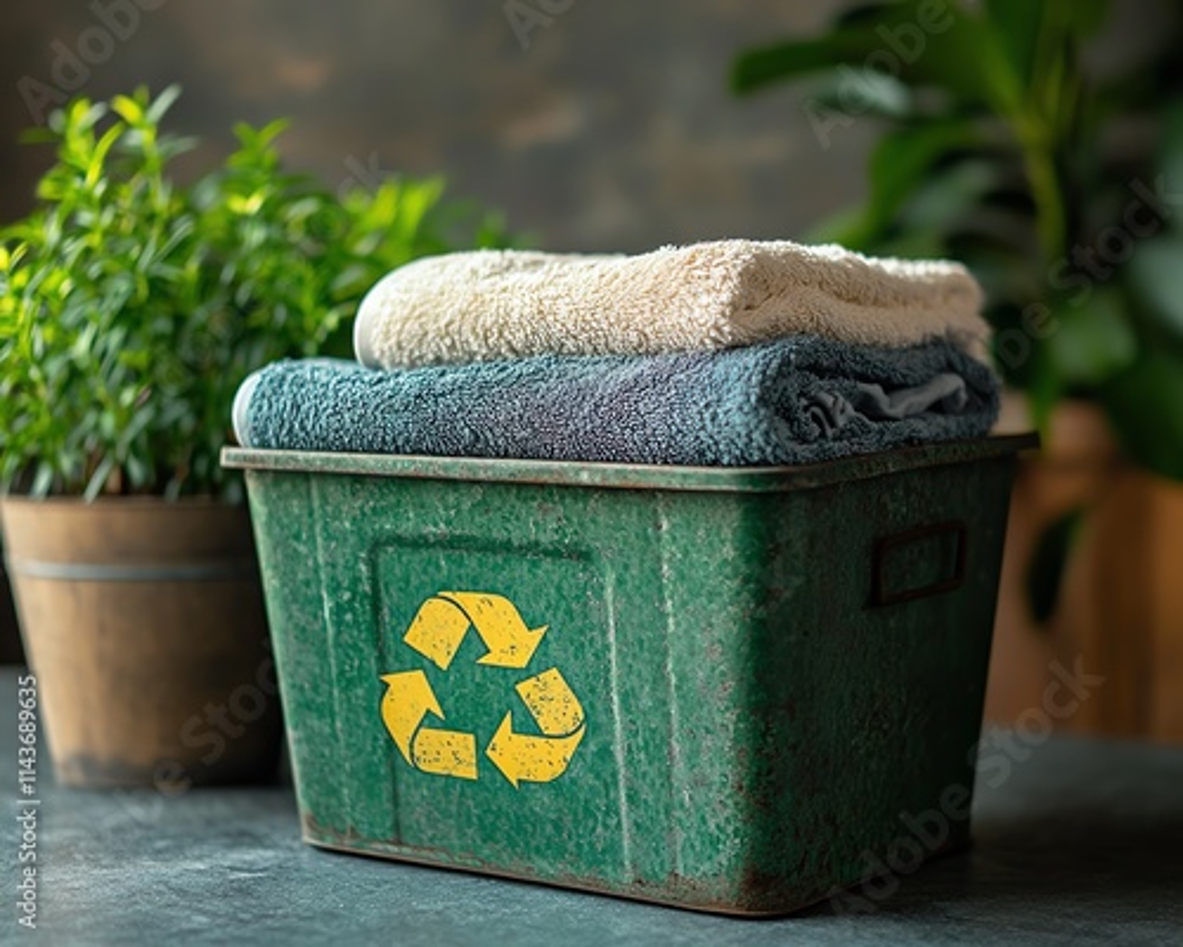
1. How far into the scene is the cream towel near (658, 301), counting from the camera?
It's roughly 1.392 m from the lens.
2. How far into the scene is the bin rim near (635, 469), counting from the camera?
It's roughly 1.375 m from the lens.
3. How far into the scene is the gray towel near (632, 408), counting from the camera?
It's roughly 1.376 m from the lens.
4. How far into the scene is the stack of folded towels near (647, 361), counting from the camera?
It's roughly 1.398 m from the lens.
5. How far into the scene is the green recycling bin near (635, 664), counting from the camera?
It's roughly 1.407 m from the lens.
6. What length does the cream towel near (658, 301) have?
I'd guess 0.334 m.
